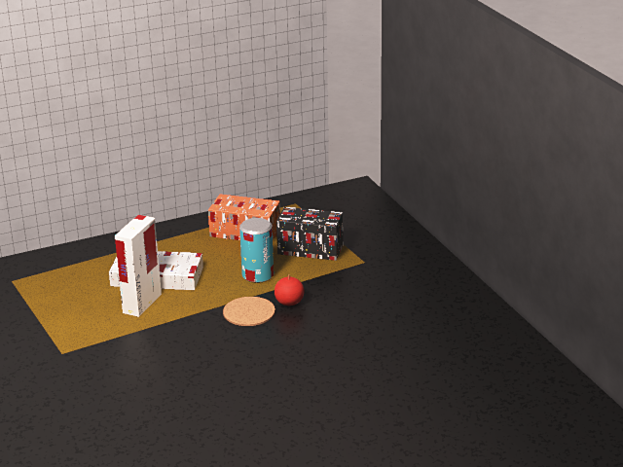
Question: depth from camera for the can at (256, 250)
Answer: 2.70 metres

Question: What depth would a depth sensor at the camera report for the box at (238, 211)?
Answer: 2.88 metres

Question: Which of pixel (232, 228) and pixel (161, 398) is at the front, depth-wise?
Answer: pixel (161, 398)

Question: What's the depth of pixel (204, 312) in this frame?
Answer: 2.65 metres

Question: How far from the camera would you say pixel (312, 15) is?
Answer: 3.20 metres

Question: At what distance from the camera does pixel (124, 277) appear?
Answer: 2.61 metres

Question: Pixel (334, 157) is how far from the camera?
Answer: 5.03 metres

